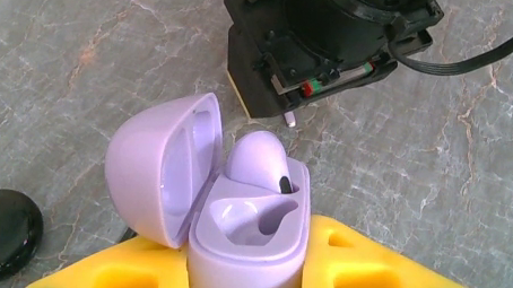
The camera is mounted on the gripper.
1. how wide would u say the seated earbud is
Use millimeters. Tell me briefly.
The true width of the seated earbud is 12 millimeters.
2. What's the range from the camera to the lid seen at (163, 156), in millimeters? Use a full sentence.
Judging by eye, the lid seen at (163, 156) is 70 millimeters from the camera.
